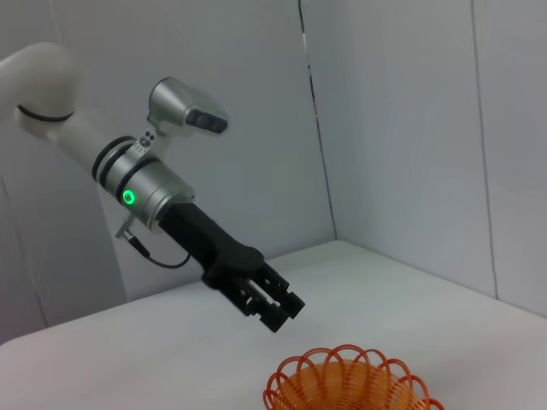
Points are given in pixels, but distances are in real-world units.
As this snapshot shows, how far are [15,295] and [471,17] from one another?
3.504 feet

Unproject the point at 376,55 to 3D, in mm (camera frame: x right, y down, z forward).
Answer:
(139, -216, 741)

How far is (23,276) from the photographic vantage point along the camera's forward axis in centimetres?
116.0

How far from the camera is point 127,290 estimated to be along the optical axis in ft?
2.882

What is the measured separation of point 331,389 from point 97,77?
0.591 meters

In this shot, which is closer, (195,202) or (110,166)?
(110,166)

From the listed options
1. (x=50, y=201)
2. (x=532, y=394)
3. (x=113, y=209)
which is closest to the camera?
(x=532, y=394)

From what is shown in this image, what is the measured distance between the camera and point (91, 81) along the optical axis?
2.641ft

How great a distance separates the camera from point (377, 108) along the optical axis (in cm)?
77.1

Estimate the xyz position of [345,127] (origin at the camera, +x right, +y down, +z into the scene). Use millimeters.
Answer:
(112, -133, 868)

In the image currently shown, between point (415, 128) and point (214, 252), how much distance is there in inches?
14.93

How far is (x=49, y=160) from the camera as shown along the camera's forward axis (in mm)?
1141

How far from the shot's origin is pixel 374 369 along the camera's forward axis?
474 mm

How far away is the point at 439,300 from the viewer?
0.668 metres

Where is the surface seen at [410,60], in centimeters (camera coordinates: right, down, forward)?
(17.1, -19.1, 67.8)

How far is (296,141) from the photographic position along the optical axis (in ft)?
3.087

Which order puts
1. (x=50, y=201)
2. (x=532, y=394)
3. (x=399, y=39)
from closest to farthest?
(x=532, y=394) < (x=399, y=39) < (x=50, y=201)

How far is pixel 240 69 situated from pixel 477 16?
42.7 cm

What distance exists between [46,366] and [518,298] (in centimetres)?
59.5

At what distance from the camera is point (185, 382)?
0.578 m

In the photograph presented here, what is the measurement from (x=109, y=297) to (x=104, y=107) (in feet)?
1.886

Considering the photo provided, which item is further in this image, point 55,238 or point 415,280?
point 55,238

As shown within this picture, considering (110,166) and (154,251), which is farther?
(154,251)
